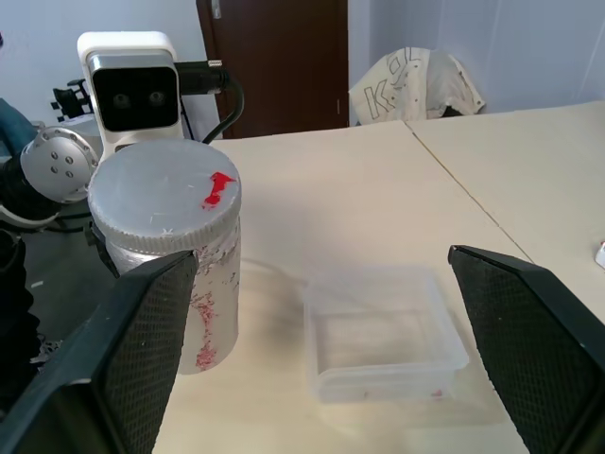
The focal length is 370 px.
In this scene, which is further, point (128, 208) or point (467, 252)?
point (128, 208)

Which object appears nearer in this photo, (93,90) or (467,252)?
(467,252)

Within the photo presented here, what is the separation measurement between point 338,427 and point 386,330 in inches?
3.62

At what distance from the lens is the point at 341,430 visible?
250 mm

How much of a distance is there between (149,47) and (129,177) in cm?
8.3

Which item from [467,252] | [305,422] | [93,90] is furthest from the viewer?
[305,422]

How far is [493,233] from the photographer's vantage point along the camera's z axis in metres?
0.420

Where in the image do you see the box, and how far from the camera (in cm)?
(383, 341), 30.6 cm

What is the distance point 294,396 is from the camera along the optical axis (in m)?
0.272

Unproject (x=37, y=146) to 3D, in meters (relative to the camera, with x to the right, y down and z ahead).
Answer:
(-0.200, -0.060, 0.280)

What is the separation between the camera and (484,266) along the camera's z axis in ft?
0.283

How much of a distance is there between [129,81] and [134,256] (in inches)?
4.09

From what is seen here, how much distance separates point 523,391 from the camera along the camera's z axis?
7.1 centimetres

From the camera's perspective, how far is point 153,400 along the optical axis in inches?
2.80

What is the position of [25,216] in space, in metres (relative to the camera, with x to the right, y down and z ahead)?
(-0.227, -0.007, 0.304)

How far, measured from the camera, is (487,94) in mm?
1070

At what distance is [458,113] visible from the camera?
112.1 cm
